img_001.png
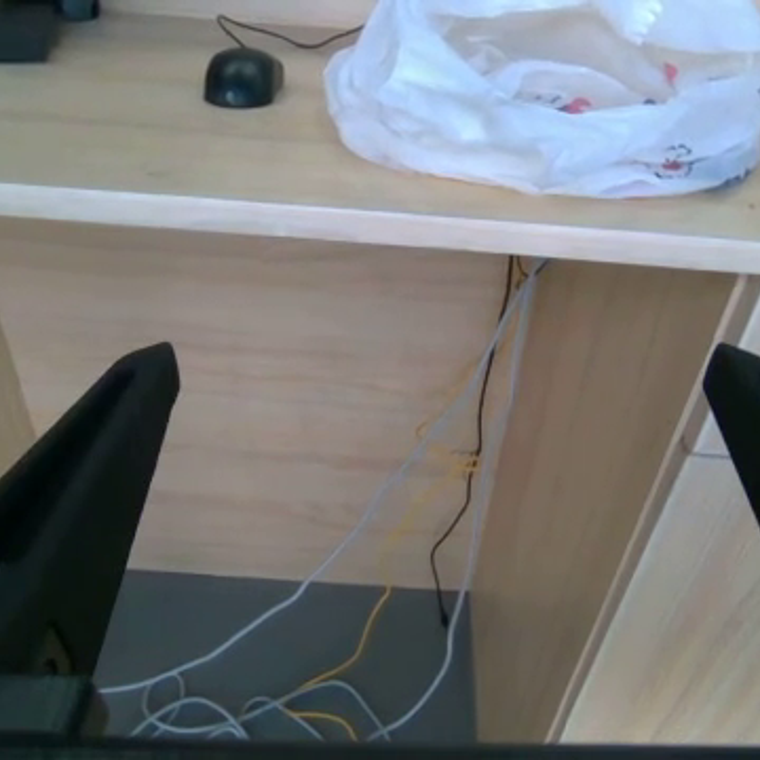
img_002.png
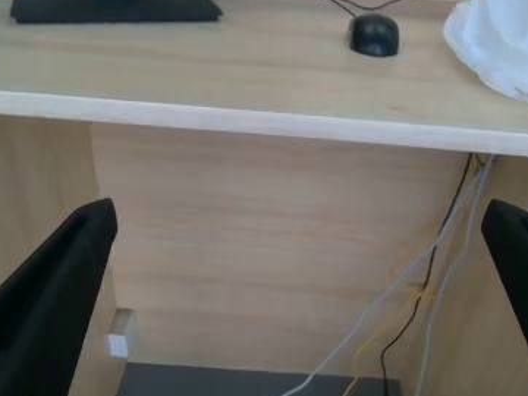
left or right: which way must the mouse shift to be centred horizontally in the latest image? left
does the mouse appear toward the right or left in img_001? left
